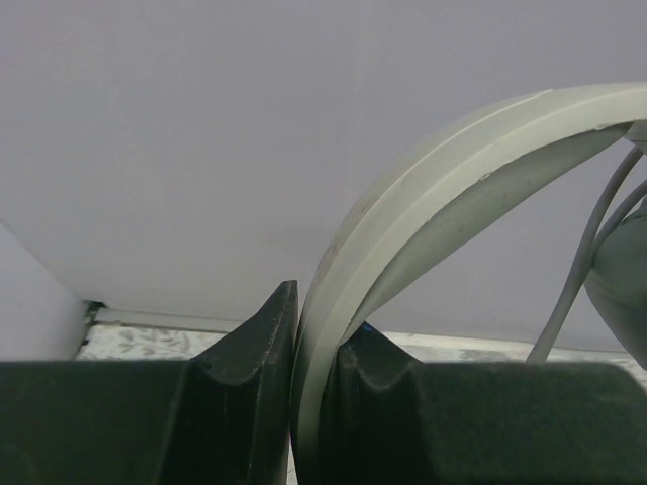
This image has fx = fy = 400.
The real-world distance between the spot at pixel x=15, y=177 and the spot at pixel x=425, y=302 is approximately 469 millimetres.
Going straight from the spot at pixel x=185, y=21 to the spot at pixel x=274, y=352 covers 253 millimetres.
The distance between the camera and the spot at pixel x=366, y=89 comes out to 286 millimetres.
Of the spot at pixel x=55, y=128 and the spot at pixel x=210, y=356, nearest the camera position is the spot at pixel x=210, y=356.
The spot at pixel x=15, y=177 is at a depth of 378 millimetres.
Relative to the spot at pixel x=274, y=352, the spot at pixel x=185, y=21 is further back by 173 millimetres.
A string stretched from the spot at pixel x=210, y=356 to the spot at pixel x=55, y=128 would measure 341 millimetres.
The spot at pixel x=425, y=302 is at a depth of 507 millimetres.
